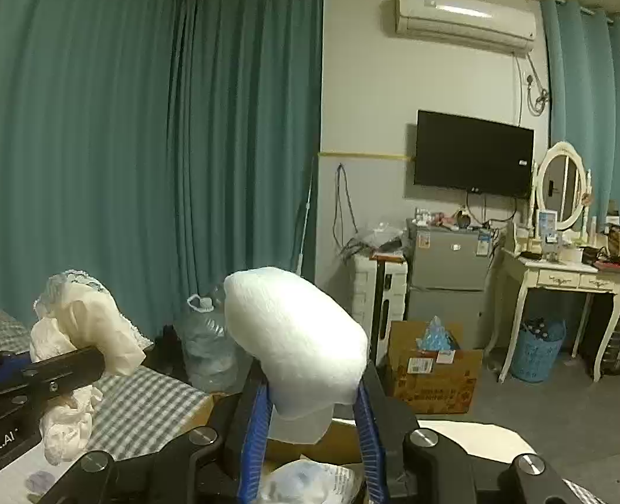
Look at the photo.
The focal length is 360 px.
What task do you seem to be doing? Moving a soft white item over a box
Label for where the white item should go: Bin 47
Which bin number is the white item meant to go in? Bin 47
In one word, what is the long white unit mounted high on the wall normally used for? Cooling
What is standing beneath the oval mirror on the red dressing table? The dressing table is white, not red.
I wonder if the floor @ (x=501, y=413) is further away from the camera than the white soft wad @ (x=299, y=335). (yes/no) yes
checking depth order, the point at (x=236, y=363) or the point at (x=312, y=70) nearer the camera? the point at (x=236, y=363)
